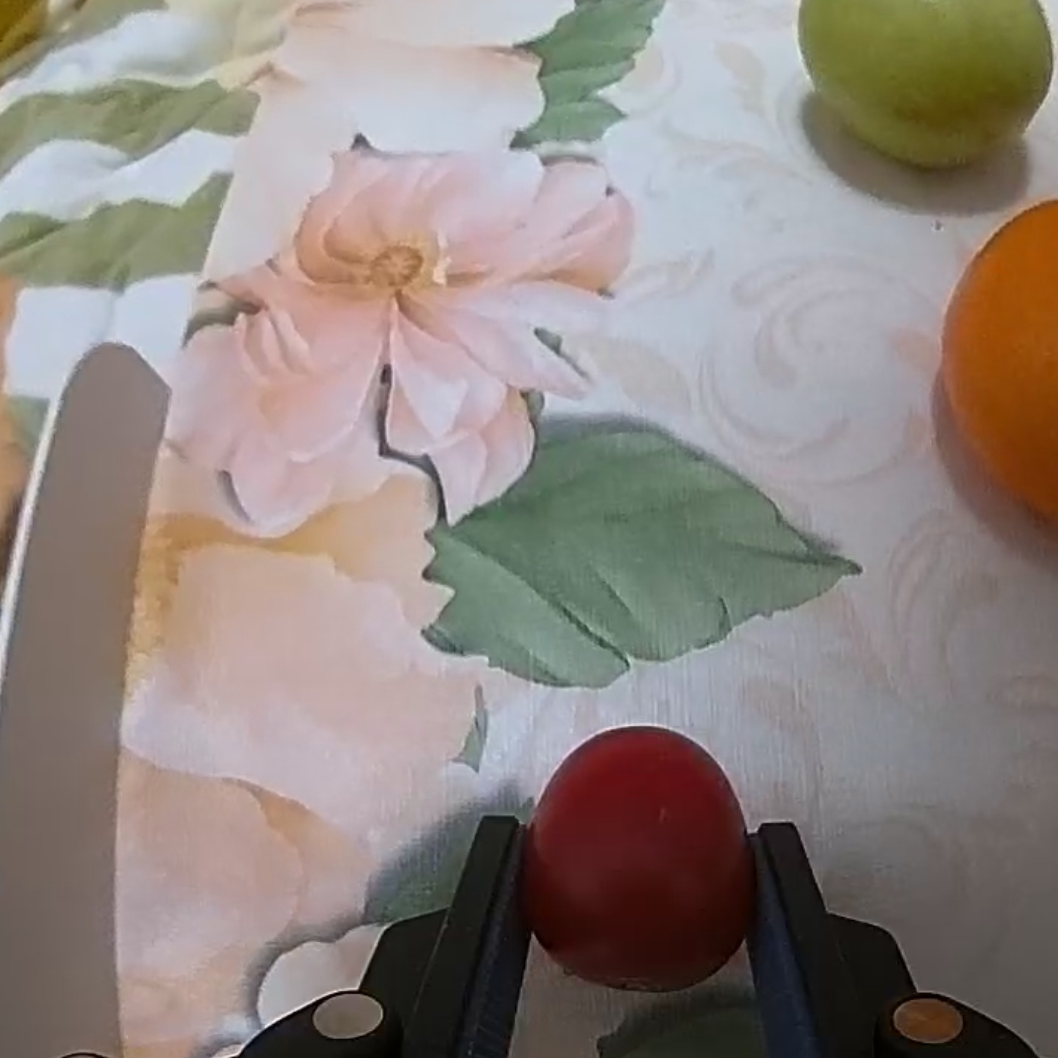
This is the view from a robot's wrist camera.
Query: How wide is the small red fruit at (633,854), so I know how far to open the claw? A rough figure will do.
Result: About 0.03 m across.
Query: Which of the two, the small red fruit at (633,854) or the green apple at (923,40), is further from the camera?
Result: That's the green apple.
